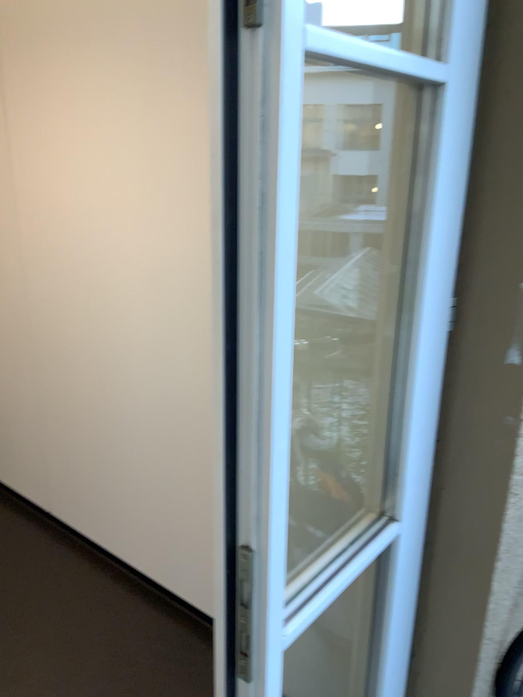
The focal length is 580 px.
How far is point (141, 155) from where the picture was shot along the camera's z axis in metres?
1.70

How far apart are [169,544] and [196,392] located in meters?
0.67

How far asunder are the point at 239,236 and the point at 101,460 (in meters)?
1.79

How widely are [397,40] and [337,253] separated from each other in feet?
1.53

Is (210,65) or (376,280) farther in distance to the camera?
(376,280)

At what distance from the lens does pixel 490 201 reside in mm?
1030

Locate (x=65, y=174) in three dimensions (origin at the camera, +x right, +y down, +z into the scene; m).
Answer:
(-0.65, -0.56, 1.95)

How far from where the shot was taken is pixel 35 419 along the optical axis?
97.6 inches

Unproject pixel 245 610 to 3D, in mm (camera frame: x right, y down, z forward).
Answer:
(-21, 371, 801)

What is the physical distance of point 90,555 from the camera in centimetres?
243

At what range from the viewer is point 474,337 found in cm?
110

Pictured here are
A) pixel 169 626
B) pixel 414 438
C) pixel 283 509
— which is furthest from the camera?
pixel 169 626

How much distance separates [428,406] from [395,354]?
15 centimetres

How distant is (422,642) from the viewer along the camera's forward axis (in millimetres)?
1339

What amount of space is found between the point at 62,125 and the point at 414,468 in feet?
5.04

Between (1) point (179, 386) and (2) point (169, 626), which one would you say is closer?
(1) point (179, 386)

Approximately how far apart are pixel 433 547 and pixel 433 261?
2.13 feet

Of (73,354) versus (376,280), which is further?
(73,354)

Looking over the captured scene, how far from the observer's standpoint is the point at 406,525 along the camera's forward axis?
3.89 ft

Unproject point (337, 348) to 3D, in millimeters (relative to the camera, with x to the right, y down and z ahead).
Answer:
(184, 18, 1382)

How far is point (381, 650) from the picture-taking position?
4.23ft

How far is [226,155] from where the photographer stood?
615mm

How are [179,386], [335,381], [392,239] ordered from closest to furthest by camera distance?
[392,239]
[335,381]
[179,386]
